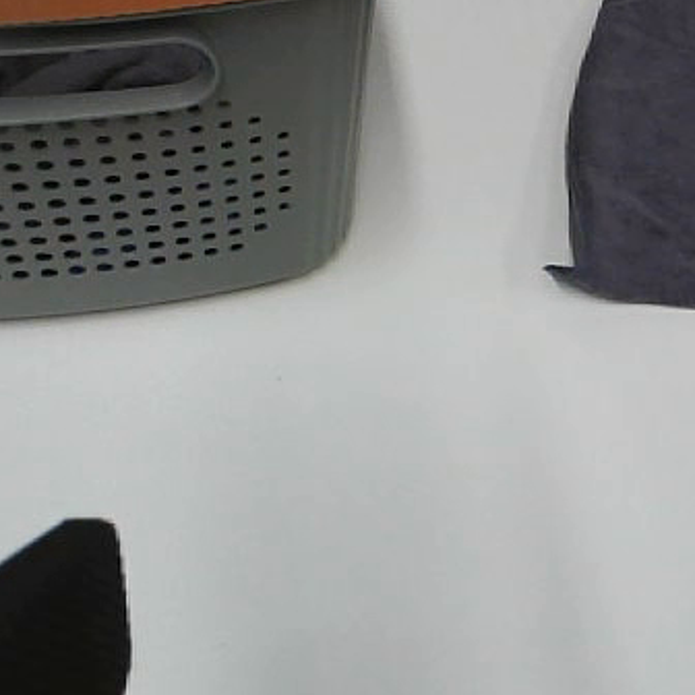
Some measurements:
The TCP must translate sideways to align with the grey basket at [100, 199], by 13.4cm left.
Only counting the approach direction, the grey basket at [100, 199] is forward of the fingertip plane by 26.8cm.
